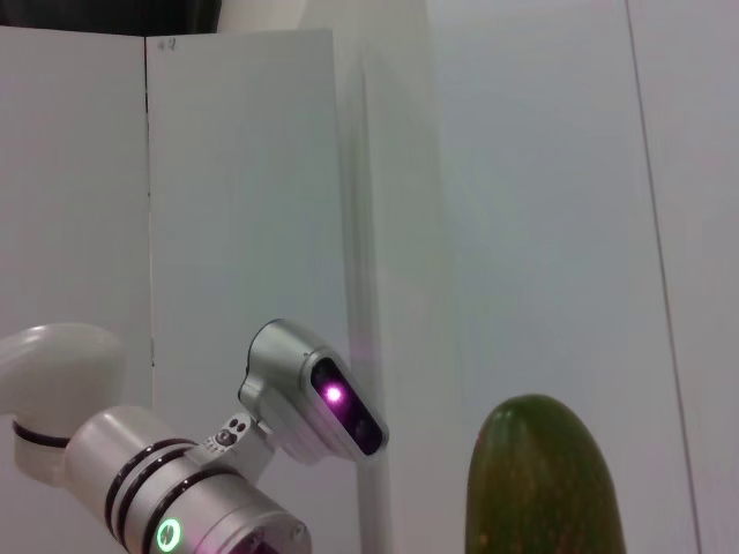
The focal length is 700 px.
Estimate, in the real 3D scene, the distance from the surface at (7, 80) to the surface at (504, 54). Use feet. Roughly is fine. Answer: 3 ft
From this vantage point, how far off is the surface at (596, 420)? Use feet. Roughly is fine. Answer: 2 ft
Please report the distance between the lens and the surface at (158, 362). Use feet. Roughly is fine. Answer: 4 ft
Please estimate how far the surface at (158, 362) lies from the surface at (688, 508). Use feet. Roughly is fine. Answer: 3 ft
